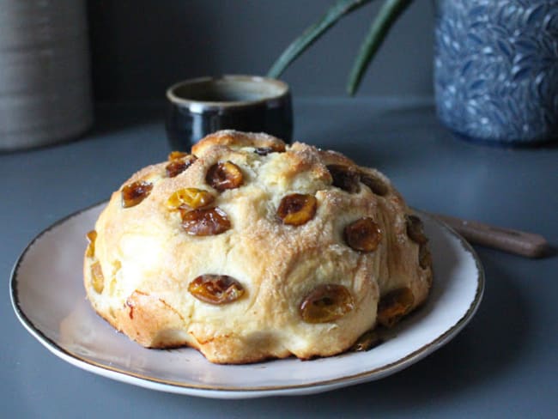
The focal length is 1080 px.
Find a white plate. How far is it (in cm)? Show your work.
Position in the image: (189, 368)
Endpoints: (17, 313), (457, 330)
Apparent size = sqrt((457 - 17)**2 + (330 - 313)**2) = 440 px
True size ~ 24.1 cm
Distance = focal length * true size / apparent size = 1080 * 24.1 / 440 = 59.2 cm
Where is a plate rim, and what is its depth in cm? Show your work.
Position in the image: (239, 389)
Endpoints: (20, 320), (456, 334)
Apparent size = sqrt((456 - 20)**2 + (334 - 320)**2) = 436 px
True size ~ 22.3 cm
Distance = focal length * true size / apparent size = 1080 * 22.3 / 436 = 55.2 cm
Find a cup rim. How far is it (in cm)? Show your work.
Position in the image: (226, 103)
Endpoints: (166, 96), (289, 88)
Apparent size = sqrt((289 - 166)**2 + (96 - 88)**2) = 123 px
True size ~ 9.8 cm
Distance = focal length * true size / apparent size = 1080 * 9.8 / 123 = 86.0 cm
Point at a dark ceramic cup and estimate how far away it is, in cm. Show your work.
Position in the image: (227, 108)
Endpoints: (167, 112), (290, 103)
Apparent size = sqrt((290 - 167)**2 + (112 - 103)**2) = 123 px
True size ~ 9.9 cm
Distance = focal length * true size / apparent size = 1080 * 9.9 / 123 = 86.9 cm
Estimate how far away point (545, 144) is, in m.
0.98
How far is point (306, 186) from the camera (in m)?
0.62
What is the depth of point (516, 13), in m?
0.89
